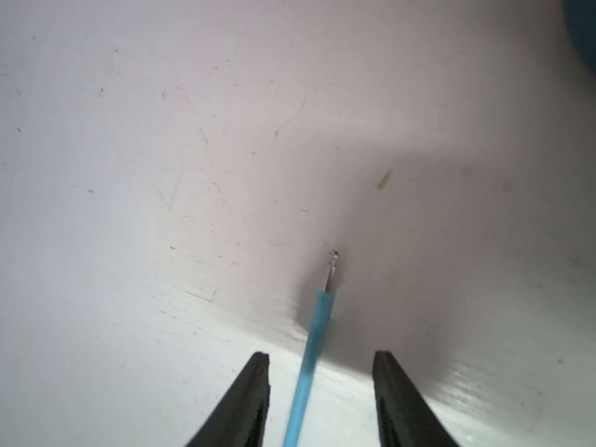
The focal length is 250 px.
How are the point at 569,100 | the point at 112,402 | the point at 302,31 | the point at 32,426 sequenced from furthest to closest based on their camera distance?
the point at 32,426
the point at 112,402
the point at 302,31
the point at 569,100

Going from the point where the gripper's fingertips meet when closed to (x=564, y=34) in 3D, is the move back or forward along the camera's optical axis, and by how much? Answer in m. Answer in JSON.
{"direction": "back", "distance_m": 0.021}

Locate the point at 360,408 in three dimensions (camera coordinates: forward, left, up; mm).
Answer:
(109, -28, -76)

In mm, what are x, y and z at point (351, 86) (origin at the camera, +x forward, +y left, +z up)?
(98, -22, 51)

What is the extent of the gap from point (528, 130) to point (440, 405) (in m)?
0.102

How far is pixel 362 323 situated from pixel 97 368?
159 mm

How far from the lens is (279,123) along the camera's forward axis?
0.109m

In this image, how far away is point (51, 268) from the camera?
165 mm

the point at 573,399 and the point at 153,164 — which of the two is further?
the point at 153,164

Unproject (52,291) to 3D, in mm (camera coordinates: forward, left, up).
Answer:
(166, 149, -39)

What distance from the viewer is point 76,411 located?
168 millimetres

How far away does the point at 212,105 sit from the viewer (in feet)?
0.390

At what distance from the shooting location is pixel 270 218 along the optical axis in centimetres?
11.4

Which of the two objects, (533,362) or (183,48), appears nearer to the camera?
(533,362)

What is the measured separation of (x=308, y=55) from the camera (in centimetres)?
10.3

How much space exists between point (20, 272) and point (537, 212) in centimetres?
27.8

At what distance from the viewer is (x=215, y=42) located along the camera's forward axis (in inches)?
4.58

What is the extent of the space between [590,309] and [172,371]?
0.601 feet

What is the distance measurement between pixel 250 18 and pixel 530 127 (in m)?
0.117

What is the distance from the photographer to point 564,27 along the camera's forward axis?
7.4cm

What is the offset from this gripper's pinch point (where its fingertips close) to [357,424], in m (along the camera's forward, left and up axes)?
(0.015, -0.018, -0.033)

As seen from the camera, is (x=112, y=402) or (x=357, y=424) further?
(x=112, y=402)

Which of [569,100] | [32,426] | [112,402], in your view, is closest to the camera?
[569,100]

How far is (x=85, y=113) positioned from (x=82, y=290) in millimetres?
93

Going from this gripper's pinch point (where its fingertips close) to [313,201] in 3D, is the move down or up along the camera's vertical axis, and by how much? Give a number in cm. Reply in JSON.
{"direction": "up", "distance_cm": 5.9}

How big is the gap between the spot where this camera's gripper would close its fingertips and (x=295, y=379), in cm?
3.1

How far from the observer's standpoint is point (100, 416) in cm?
16.1
